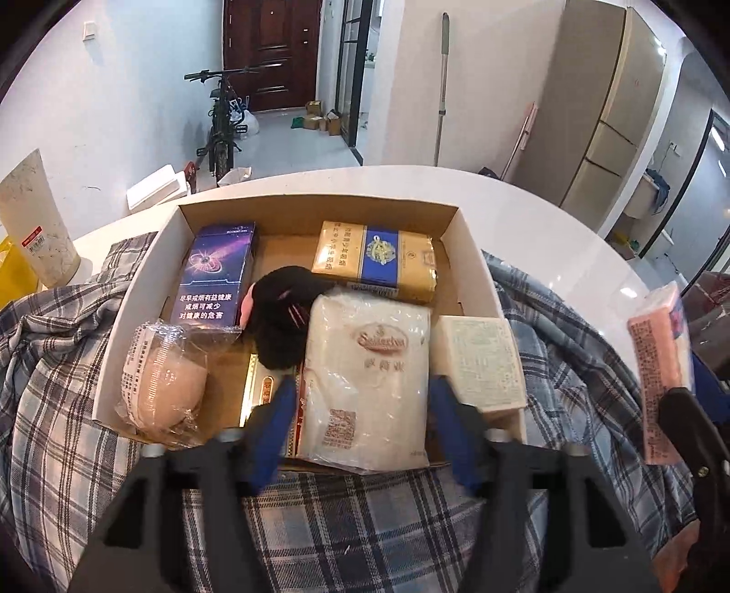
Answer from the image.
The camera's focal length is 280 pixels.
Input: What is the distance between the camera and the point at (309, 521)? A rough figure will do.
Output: ~117 mm
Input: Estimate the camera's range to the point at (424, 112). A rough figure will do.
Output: ~1102 mm
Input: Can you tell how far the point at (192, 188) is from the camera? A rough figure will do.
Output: ~1212 mm
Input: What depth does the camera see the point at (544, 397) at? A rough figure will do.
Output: ~148 mm
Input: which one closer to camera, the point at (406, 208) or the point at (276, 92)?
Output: The point at (406, 208)
